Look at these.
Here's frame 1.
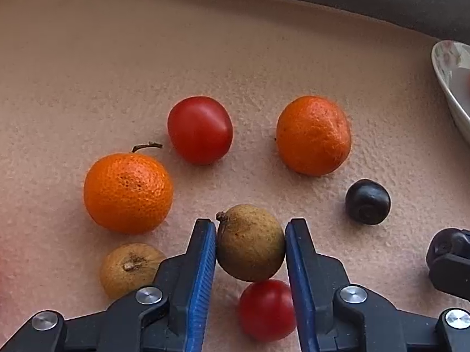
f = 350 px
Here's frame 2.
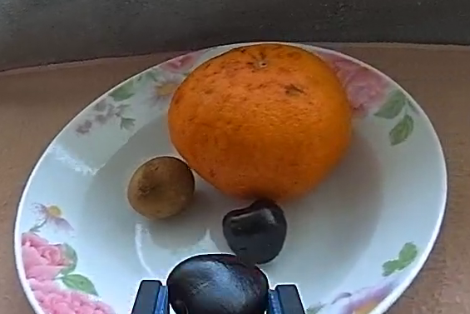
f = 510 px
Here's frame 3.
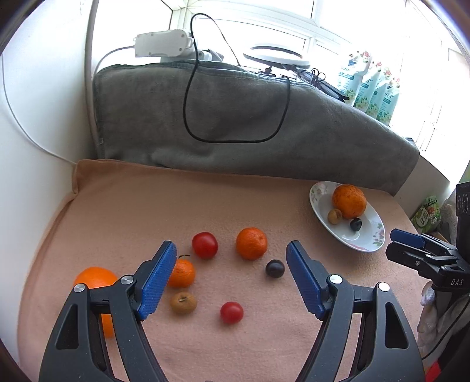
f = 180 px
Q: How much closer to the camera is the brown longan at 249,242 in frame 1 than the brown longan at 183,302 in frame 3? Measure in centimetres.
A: 3.6
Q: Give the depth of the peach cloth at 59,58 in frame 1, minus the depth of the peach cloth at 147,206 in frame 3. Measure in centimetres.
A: -6.7
